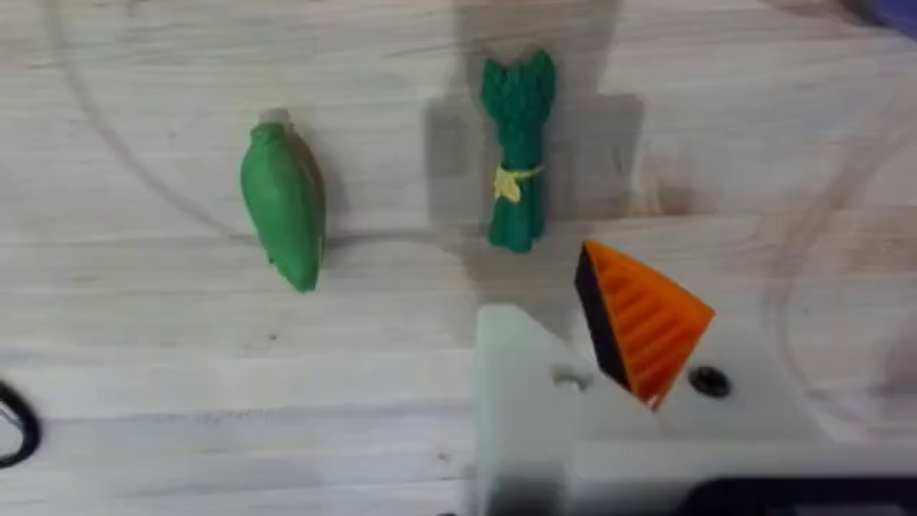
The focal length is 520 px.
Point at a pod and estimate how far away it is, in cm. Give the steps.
Location: (281, 201)
Edge pixels: (248, 214), (324, 189)
Span in pixels = √((324 − 248)² + (214 − 189)²) = 80 px
Real span ≈ 3.9 cm
Depth = focal length × real span ÷ span in pixels = 520 × 3.9 ÷ 80 = 25.4 cm
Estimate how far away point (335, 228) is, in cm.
29.1
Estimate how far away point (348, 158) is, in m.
0.27
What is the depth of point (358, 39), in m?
0.25
